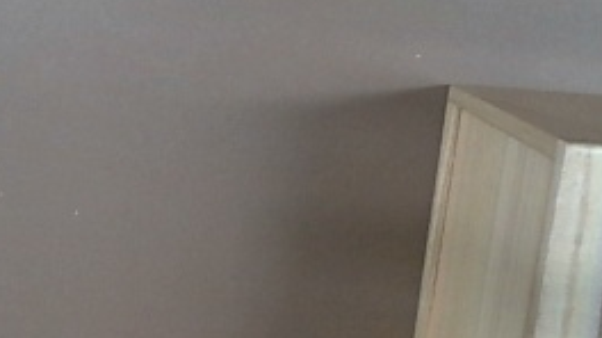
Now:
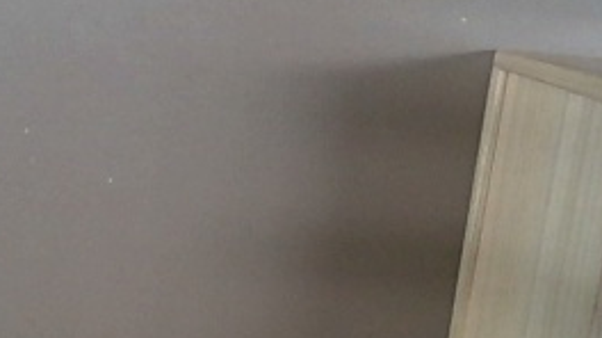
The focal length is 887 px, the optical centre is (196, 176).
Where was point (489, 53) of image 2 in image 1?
[443, 88]
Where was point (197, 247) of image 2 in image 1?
[162, 278]
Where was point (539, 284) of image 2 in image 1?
[481, 320]
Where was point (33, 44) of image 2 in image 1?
out of view
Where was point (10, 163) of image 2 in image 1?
out of view
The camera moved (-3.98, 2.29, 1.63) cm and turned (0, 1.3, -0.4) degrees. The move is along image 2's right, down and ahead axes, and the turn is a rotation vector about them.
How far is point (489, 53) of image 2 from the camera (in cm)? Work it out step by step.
Same point in image 1: (443, 88)
Lens distortion: small
Corrected for the turn = (443, 88) rotated by (0, -1.3, 0.4) degrees = (422, 90)
Parallax in x = 422 - 489 = -67 px
Pixels from centre = 422 - 196 = 226 px
Depth = (focal length × move right - pixels from centre × move ahead) / parallax = (887 × (-3.98) - 226 × 1.63) / (-67) = (-3530.26 - 368.38) / (-67) = -3898.64 / (-67) = 58.2 cm
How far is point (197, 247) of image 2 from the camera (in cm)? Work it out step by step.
Same point in image 1: (162, 278)
Lens distortion: small
Corrected for the turn = (162, 278) rotated by (0, -1.3, 0.4) degrees = (141, 278)
Parallax in x = 141 - 197 = -56 px
Pixels from centre = 141 - 196 = -55 px
Depth = (focal length × move right - pixels from centre × move ahead) / parallax = (887 × (-3.98) - (-55) × 1.63) / (-56) = (-3530.26 - (-89.65)) / (-56) = -3440.61 / (-56) = 61.4 cm
